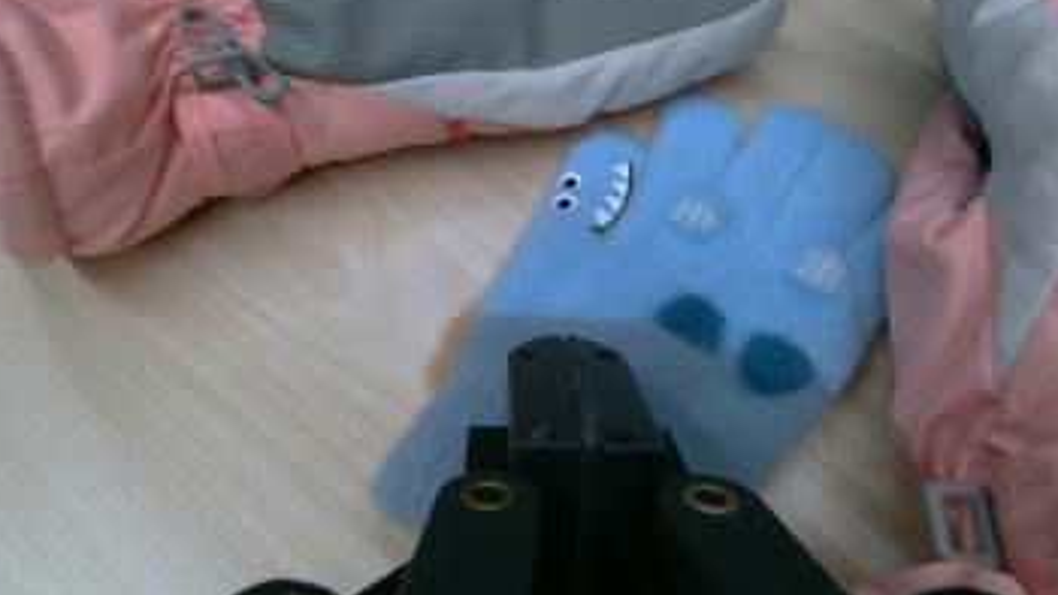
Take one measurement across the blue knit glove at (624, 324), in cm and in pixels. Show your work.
Actual span ~ 6.9 cm
Edge pixels: (515, 260), (806, 432)
Span in the image = sqrt((806 - 515)**2 + (432 - 260)**2) = 338 px
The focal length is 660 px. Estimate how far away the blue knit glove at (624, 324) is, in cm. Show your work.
Distance = focal length * actual span / span in the image = 660 * 6.9 / 338 = 13.5 cm
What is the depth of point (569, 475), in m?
0.075
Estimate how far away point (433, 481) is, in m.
0.131
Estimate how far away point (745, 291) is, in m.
0.136
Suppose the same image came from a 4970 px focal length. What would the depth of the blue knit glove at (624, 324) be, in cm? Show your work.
Distance = focal length * actual span / span in the image = 4970 * 6.9 / 338 = 101.5 cm
